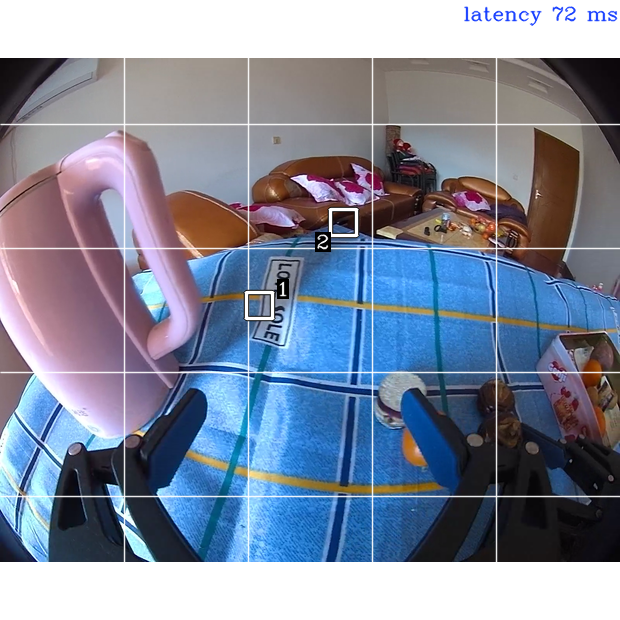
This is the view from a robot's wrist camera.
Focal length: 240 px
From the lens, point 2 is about 1764 mm away.
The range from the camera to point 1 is 230 mm.
